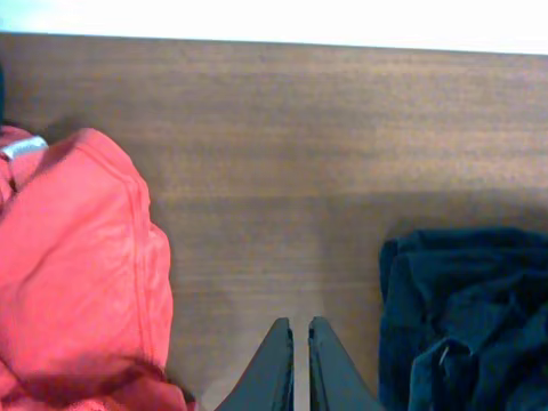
What depth would a depth sensor at the camera report for the spot at <184, 71>? Answer: 345 mm.
Please tell me the depth of the spot at <220, 185> as seen from the camera. Answer: 336 mm.
Say the depth of the spot at <41, 65>. Answer: 334 mm.
Report the depth value at the spot at <227, 378>. Answer: 318 mm.
Based on this photo, what's the distance between the spot at <184, 71> and the spot at <127, 168>? Answer: 105 mm.
What's the spatial distance between the spot at <220, 185> and the spot at <456, 192>? Answer: 229 mm.
